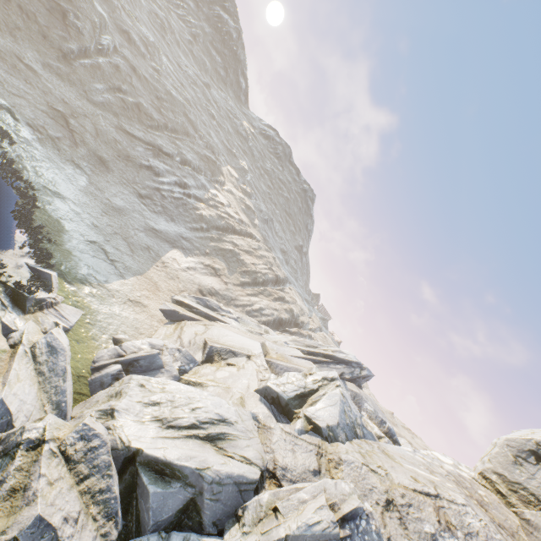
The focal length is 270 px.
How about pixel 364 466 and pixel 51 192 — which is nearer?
pixel 364 466

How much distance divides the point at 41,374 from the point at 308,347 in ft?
60.0

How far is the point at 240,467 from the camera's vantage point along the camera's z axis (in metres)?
9.11

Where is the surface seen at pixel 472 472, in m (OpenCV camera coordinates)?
(10.82, 10.82, 14.46)

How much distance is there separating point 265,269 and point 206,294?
15690 mm

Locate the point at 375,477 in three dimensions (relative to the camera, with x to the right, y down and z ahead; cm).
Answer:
(419, 824, 1078)

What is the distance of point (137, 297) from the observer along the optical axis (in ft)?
60.9

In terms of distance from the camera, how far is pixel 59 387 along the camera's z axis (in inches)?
368

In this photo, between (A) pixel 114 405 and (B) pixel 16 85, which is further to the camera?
(B) pixel 16 85

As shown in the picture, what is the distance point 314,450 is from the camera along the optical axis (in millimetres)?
11352

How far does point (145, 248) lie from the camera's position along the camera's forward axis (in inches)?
931

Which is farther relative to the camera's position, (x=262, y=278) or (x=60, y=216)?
(x=262, y=278)

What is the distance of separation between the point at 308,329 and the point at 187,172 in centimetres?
3024

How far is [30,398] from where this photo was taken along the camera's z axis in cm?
822

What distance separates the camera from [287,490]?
8.57m

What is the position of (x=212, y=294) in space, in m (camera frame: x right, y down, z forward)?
(-5.97, 2.48, 27.88)

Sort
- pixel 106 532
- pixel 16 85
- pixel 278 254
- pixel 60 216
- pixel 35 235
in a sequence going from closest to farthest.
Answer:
pixel 106 532, pixel 35 235, pixel 60 216, pixel 16 85, pixel 278 254

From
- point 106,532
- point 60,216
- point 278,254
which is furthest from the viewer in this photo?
point 278,254

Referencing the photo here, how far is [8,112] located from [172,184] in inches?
631

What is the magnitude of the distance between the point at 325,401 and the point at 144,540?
31.1 feet

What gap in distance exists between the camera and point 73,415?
9.38m

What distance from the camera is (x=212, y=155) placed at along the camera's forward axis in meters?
50.2

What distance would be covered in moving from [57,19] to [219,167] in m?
26.9
